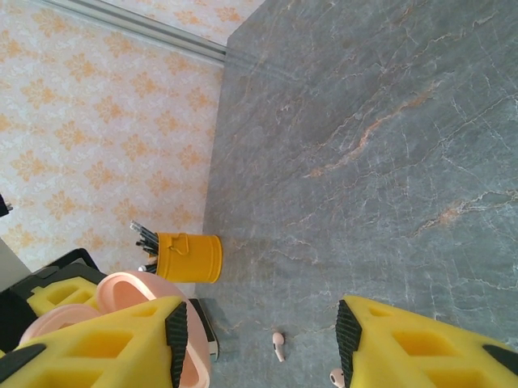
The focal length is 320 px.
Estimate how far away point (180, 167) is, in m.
0.750
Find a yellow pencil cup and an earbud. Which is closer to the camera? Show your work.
Yellow pencil cup: pixel (189, 258), depth ≈ 55.4 cm
Earbud: pixel (278, 337), depth ≈ 38.3 cm
Compare the depths: 38.3 < 55.4
Answer: earbud
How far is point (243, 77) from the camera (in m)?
0.603
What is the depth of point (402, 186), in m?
0.265
